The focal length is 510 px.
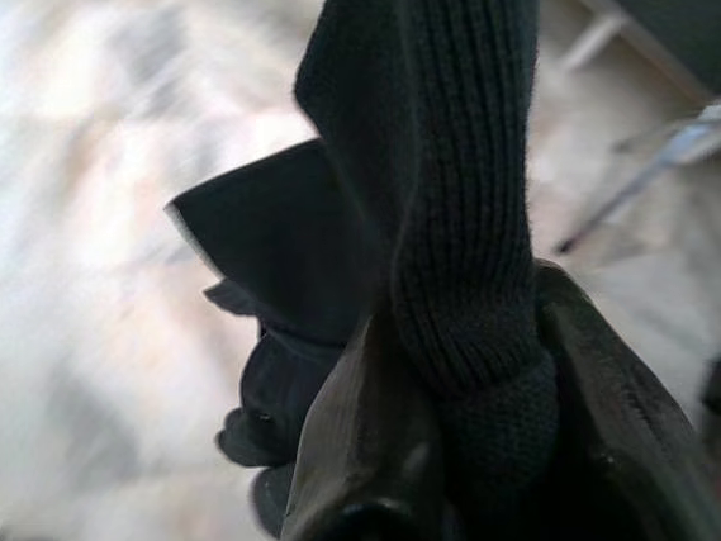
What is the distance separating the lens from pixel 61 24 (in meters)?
0.909

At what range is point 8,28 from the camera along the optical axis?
2.893 feet

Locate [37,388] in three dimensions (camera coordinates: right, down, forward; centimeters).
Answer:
(-44.7, 16.4, 72.1)

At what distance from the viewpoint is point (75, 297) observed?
30.85 inches

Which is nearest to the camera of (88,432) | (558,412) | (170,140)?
(558,412)

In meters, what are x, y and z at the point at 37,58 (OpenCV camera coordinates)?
(-0.543, -0.356, 0.881)

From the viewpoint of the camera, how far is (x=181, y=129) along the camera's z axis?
2.997 feet

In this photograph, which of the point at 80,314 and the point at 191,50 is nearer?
the point at 80,314

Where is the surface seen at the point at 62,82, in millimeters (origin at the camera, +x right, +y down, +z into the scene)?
(-502, -316, 881)

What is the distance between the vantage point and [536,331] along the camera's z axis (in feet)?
0.206

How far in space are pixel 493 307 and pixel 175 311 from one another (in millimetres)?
821

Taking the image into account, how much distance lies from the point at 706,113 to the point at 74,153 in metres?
1.268

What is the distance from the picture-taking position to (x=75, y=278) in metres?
0.794

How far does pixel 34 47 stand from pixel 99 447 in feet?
2.202

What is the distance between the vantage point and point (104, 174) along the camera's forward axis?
85.7 centimetres

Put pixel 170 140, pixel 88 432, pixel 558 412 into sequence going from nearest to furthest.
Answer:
pixel 558 412 < pixel 88 432 < pixel 170 140

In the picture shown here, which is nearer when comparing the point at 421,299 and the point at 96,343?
the point at 421,299

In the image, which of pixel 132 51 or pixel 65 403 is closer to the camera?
pixel 65 403

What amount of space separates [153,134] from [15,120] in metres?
0.206

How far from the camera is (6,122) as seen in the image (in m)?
0.842

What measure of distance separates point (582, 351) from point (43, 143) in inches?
38.52

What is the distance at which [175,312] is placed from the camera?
819 mm

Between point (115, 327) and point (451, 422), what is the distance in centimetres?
82.0
